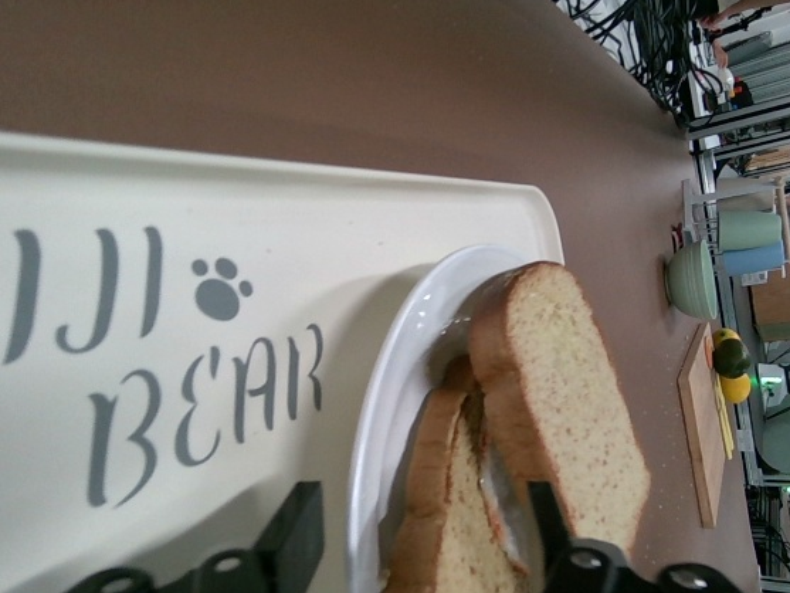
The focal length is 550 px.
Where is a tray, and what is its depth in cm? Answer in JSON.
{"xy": [200, 305], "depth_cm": 15.5}
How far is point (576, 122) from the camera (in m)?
0.51
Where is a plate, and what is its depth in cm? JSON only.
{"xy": [427, 335], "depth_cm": 22.1}
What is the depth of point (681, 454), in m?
0.73
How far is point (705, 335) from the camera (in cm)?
97.3
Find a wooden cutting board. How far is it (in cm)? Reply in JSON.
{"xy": [704, 406], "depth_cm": 84.6}
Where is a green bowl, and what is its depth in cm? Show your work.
Position in the image: (688, 271)
Edges: (685, 246), (694, 316)
Span in pixels = sqrt((694 - 685)^2 + (316 - 246)^2) = 71 px
True span: about 10.1 cm
Distance = focal length * true span / span in pixels = 550 * 10.1 / 71 = 78.2 cm
